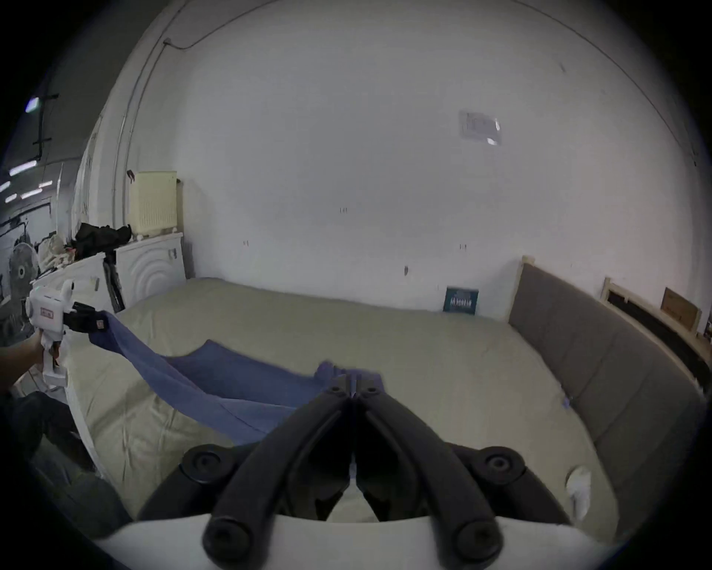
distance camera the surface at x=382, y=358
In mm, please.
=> 645 mm
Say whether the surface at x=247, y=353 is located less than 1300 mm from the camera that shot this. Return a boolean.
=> true
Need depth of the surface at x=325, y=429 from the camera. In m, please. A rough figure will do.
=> 0.07 m
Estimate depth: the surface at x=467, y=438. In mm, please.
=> 343 mm
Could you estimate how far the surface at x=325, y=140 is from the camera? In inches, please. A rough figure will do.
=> 37 in
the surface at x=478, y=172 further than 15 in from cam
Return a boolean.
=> true
